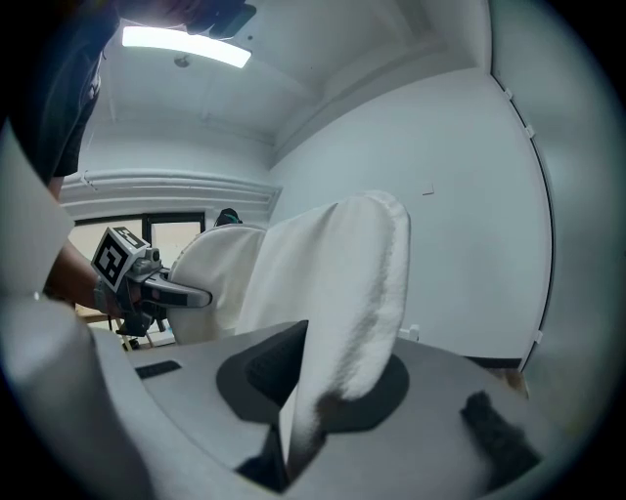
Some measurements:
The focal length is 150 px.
Tell me if the spot at pixel (386, 145) is farther away than the spot at pixel (432, 179). Write 1 for yes and 0 for no.
=> 1
Work out how far the spot at pixel (272, 198) is from the spot at pixel (312, 152). Measure in feet. No need to be exact.
=> It's about 4 ft.
Which of the two, the spot at pixel (312, 152) or the spot at pixel (272, 198), is further from the camera?
=> That's the spot at pixel (272, 198).
Camera distance of the spot at pixel (340, 158) in feet? No need to be exact.
=> About 5 ft from the camera.
What's the z-distance of the spot at pixel (183, 194) from the camera in feet? No need to be exact.
=> Looks like 5 ft.
Camera distance of the spot at pixel (290, 152) in feet? No need to be exact.
=> Estimated at 7 ft.
Calculate the distance from the spot at pixel (386, 145) to the spot at pixel (183, 194). Measure in feet. No need to be exact.
=> I'd say 9 ft.
Distance from the spot at pixel (290, 152) to the spot at pixel (432, 179) in feet? No need to be exact.
=> ~7 ft
